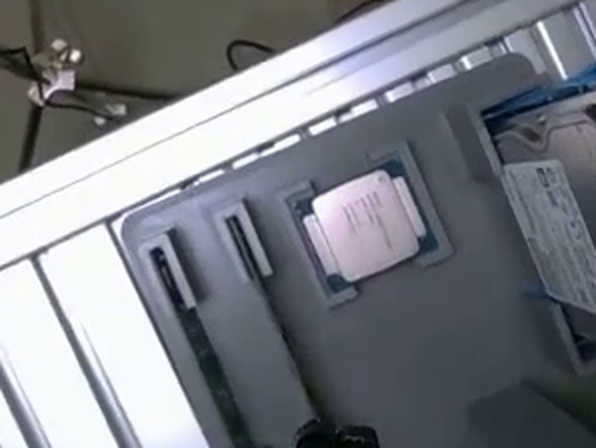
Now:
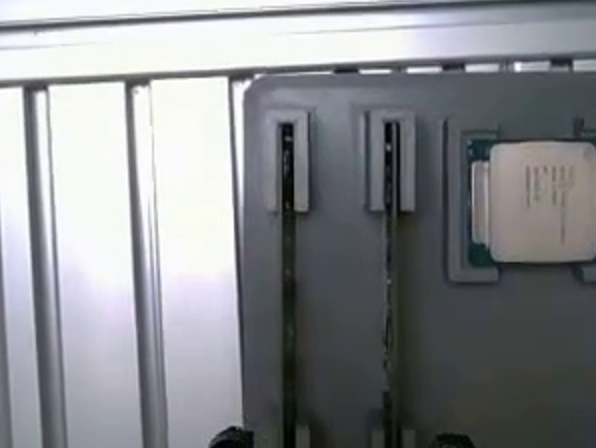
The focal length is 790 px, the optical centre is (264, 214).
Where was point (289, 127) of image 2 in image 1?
[158, 250]
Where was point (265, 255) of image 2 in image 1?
[184, 344]
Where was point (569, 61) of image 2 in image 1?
[348, 109]
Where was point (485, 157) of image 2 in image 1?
[310, 211]
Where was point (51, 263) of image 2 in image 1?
[29, 414]
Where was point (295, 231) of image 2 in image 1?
[198, 318]
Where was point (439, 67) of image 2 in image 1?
[255, 153]
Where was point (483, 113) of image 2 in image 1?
[295, 179]
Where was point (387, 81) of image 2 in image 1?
[221, 180]
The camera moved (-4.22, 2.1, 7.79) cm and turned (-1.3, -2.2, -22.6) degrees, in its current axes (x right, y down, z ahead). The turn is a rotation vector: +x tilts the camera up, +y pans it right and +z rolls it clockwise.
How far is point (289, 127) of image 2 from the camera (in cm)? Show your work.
In image 1: (158, 250)
Lens distortion: small
With the camera's turn undone = (158, 250) rotated by (1.3, 2.2, 22.6) degrees = (186, 195)
Parallax in x = 186 - 289 = -103 px
Pixels from centre = 186 - 264 = -78 px
Depth = (focal length * move right - pixels from centre * move ahead) / parallax = (790 * (-4.22) - (-78) * 7.79) / (-103) = (-3333.8 - (-607.62)) / (-103) = -2726.18 / (-103) = 26.5 cm
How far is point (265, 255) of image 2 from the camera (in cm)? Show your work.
In image 1: (184, 344)
Lens distortion: small
With the camera's turn undone = (184, 344) rotated by (1.3, 2.2, 22.6) degrees = (174, 291)
Parallax in x = 174 - 265 = -91 px
Pixels from centre = 174 - 264 = -90 px
Depth = (focal length * move right - pixels from centre * move ahead) / parallax = (790 * (-4.22) - (-90) * 7.79) / (-91) = (-3333.8 - (-701.1)) / (-91) = -2632.7 / (-91) = 28.9 cm
